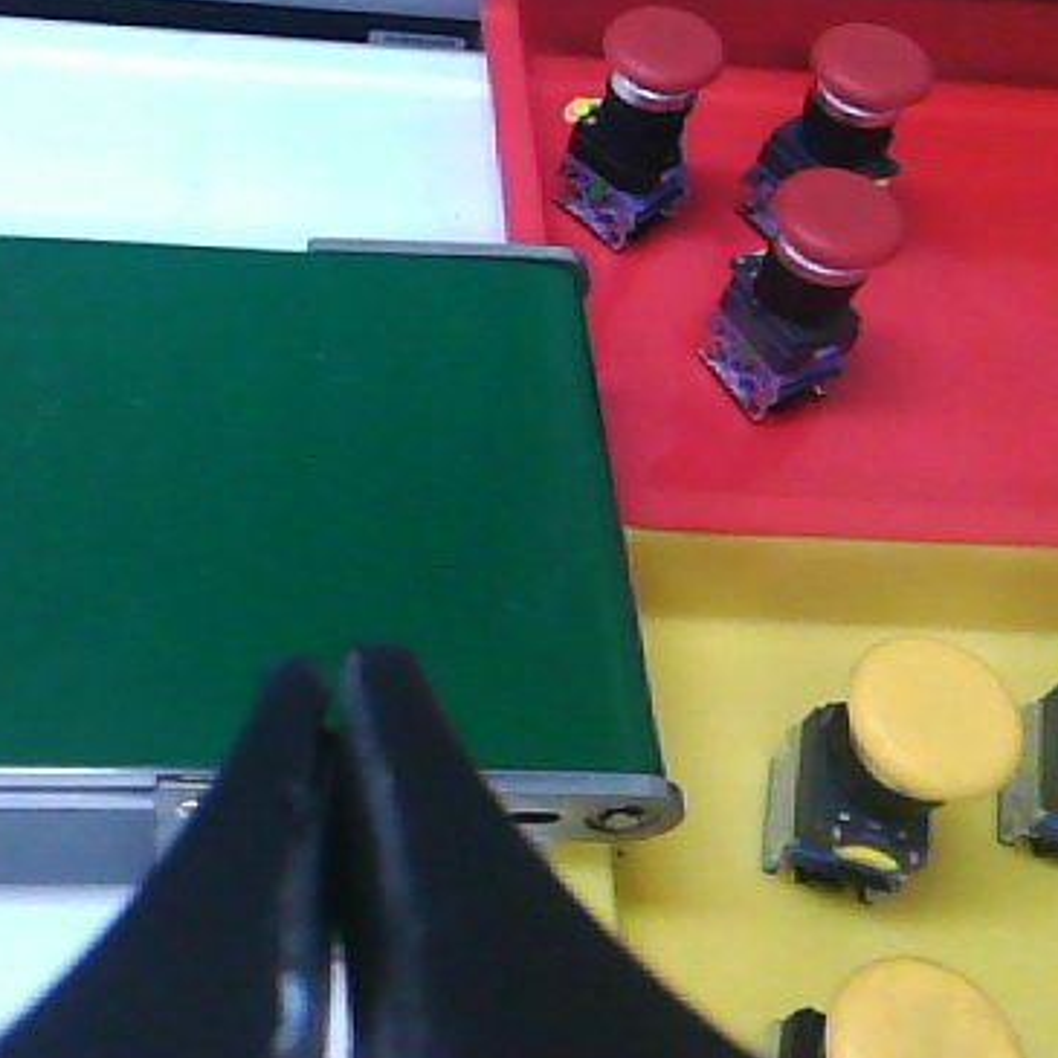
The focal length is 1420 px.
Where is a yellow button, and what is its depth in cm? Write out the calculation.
Position in the image: (934, 726)
Opposite edges: (919, 637), (948, 797)
Apparent span = √((948 - 919)² + (797 - 637)²) = 163 px
Real span ≈ 3.5 cm
Distance from the camera = focal length · real span / apparent span = 1420 · 3.5 / 163 = 30.5 cm
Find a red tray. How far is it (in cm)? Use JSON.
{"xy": [1056, 366], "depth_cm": 47.7}
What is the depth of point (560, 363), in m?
0.375
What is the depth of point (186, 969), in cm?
7.1
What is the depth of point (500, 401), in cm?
36.7
